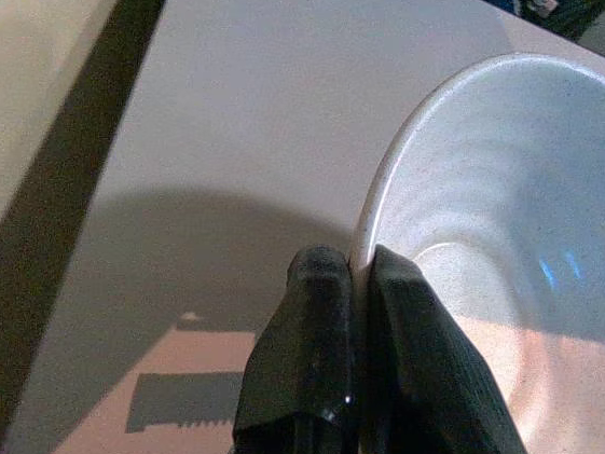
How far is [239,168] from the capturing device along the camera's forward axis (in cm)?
19.1

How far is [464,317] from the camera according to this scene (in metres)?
0.155

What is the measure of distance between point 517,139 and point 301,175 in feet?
0.297

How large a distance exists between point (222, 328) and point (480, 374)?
9.8 cm

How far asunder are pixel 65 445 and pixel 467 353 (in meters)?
0.107

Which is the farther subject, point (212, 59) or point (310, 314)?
point (212, 59)

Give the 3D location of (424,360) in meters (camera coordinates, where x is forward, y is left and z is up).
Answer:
(0.063, -0.018, -0.019)

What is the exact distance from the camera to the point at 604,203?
0.156 m

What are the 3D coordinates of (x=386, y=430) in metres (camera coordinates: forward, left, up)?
(0.065, -0.013, -0.031)

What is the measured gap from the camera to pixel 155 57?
0.215 metres

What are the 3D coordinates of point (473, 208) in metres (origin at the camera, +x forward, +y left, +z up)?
(0.153, -0.061, 0.007)

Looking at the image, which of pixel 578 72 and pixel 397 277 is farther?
pixel 578 72

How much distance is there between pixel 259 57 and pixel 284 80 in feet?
0.064

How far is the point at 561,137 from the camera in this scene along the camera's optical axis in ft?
0.472

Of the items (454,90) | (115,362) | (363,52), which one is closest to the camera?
(454,90)

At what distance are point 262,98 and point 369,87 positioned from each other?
0.232 ft

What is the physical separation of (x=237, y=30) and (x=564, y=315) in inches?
8.46

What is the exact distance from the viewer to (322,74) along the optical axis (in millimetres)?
248

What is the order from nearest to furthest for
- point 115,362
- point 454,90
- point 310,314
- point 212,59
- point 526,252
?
point 310,314
point 454,90
point 115,362
point 526,252
point 212,59

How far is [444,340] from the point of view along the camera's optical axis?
66 millimetres

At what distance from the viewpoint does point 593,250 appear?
0.533 feet

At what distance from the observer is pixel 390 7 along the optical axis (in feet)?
1.069

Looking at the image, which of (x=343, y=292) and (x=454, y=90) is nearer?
(x=343, y=292)
